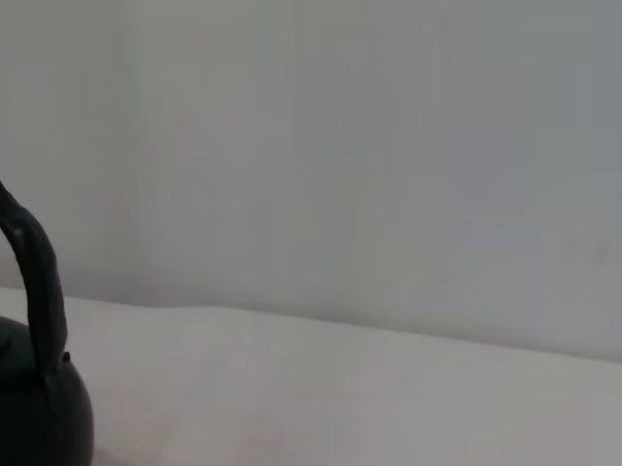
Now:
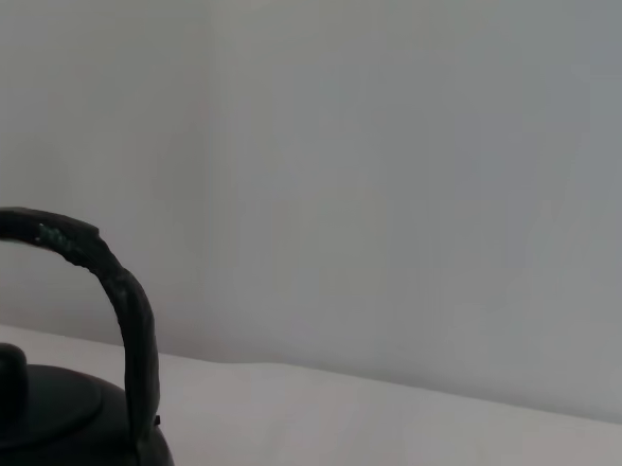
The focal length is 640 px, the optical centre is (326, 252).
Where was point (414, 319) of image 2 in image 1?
[342, 258]
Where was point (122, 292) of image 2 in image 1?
[18, 230]
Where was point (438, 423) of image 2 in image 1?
[362, 355]
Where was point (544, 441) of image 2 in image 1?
[460, 367]
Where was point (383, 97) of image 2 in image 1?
[305, 36]
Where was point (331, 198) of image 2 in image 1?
[256, 140]
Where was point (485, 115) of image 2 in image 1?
[406, 55]
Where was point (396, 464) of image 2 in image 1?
[320, 394]
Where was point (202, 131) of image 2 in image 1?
[122, 71]
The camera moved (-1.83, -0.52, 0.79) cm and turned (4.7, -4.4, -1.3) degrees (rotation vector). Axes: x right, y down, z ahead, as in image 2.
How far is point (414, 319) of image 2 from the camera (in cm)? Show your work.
In image 1: (342, 258)
Lens distortion: small
With the camera's turn undone = (342, 258) rotated by (-4.7, 4.4, 1.3) degrees = (391, 312)
Disparity in x = 391 - 414 = -23 px
Pixels from centre = 391 - 326 = 65 px
Depth = (focal length * move right - pixels from centre * move ahead) / disparity = (640 * (-1.83) - 65 * 0.79) / (-23) = (-1171.2 - 51.35) / (-23) = -1222.55 / (-23) = 53.2 cm
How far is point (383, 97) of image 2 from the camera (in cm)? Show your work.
In image 1: (305, 36)
Lens distortion: small
With the camera's turn undone = (305, 36) rotated by (-4.7, 4.4, 1.3) degrees = (358, 93)
Disparity in x = 358 - 383 = -25 px
Pixels from centre = 358 - 326 = 32 px
Depth = (focal length * move right - pixels from centre * move ahead) / disparity = (640 * (-1.83) - 32 * 0.79) / (-25) = (-1171.2 - 25.28) / (-25) = -1196.48 / (-25) = 47.9 cm
